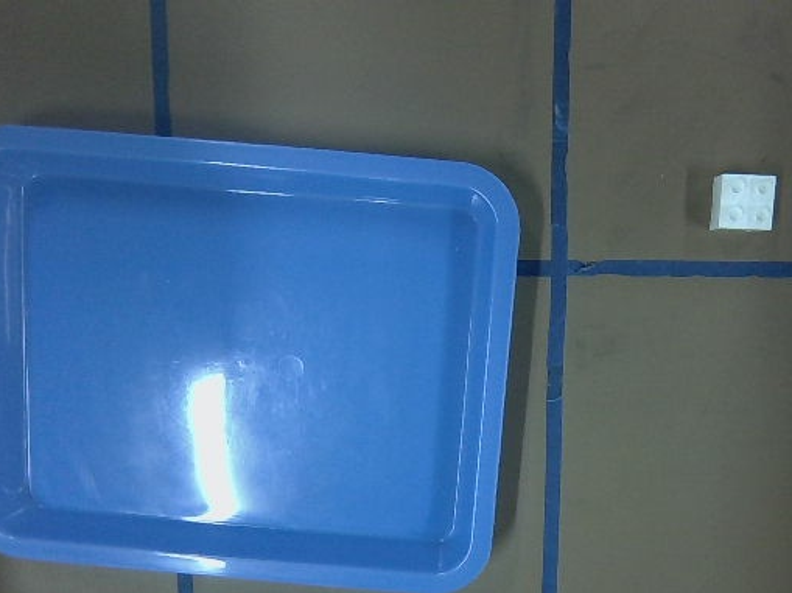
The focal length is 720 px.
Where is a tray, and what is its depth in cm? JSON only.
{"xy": [252, 346], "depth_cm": 46.5}
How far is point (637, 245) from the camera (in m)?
0.454
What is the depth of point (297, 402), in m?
0.471
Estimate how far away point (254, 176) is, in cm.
43.7
